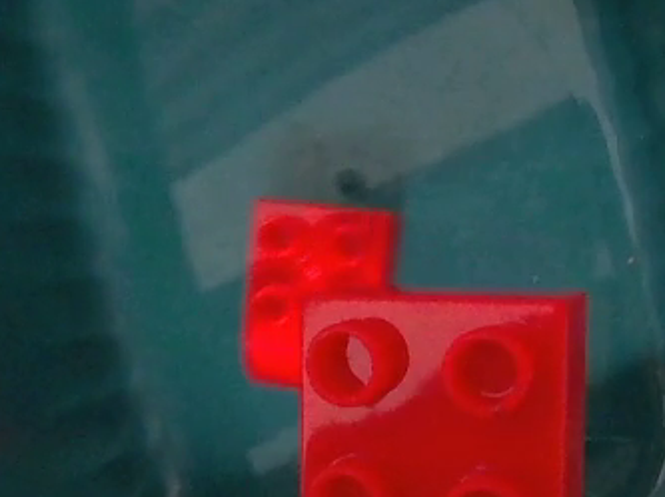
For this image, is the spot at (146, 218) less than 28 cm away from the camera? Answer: Yep.
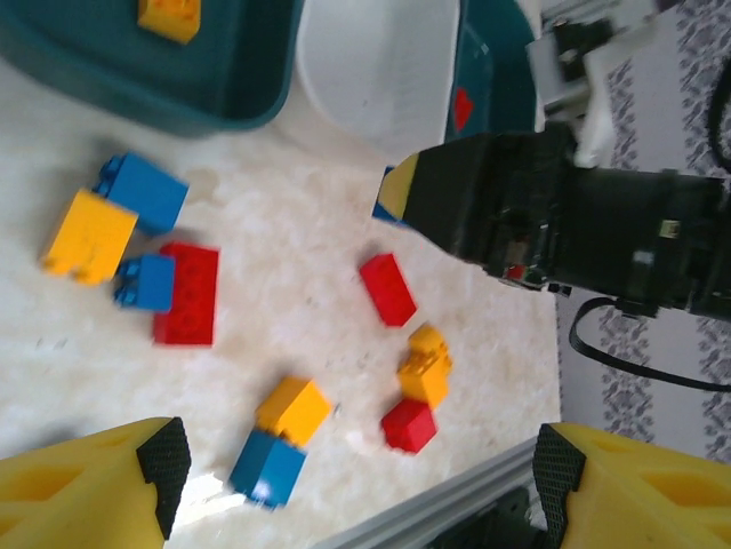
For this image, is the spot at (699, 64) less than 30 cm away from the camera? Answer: Nope.
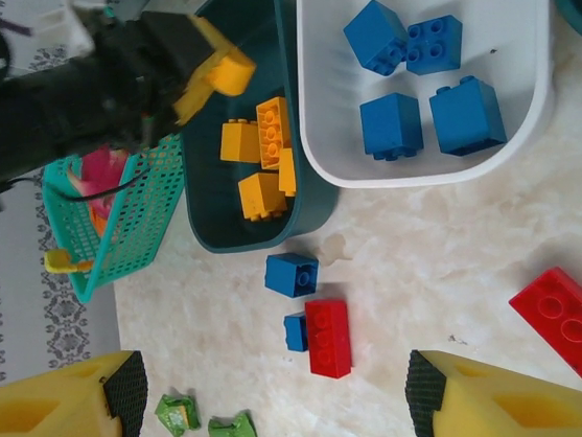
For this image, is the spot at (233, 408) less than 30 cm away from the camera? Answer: Nope.
